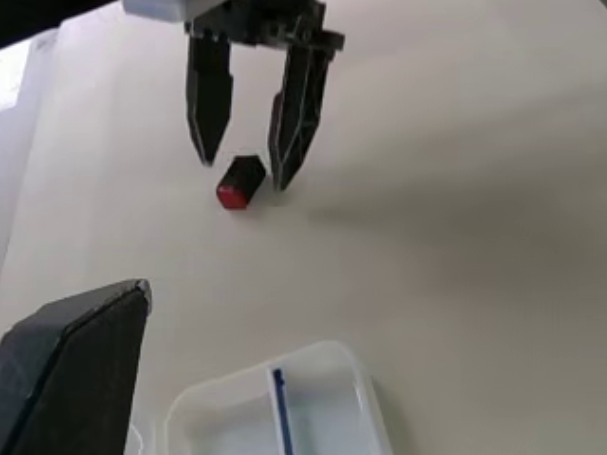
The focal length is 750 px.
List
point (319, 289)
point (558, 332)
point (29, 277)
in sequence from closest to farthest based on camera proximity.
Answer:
point (558, 332) → point (319, 289) → point (29, 277)

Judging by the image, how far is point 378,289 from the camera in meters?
0.340

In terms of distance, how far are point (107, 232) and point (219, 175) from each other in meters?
0.074

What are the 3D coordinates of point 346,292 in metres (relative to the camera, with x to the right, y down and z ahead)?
(0.020, 0.030, 0.346)

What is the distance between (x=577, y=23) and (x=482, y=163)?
125 millimetres

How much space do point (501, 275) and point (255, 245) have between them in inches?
5.19

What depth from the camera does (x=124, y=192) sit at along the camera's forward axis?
0.471m

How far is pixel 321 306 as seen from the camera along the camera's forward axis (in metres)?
0.346

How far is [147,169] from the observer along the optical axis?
1.581ft

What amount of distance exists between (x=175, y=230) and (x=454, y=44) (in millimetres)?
203

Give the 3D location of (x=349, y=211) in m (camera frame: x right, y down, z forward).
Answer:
(0.024, -0.008, 0.385)

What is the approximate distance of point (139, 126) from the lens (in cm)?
52.6

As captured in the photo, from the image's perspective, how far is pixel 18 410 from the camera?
0.068 metres

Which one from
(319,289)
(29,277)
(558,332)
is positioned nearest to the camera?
(558,332)

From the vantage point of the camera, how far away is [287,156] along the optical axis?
1.299ft

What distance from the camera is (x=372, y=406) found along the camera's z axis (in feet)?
0.956

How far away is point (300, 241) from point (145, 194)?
128mm

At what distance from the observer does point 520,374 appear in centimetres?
28.4

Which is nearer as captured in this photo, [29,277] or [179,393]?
[179,393]

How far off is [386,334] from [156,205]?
0.610 feet

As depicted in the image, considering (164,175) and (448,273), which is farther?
(164,175)

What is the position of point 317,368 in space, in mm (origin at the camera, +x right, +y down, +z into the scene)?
(6, 60, 317)
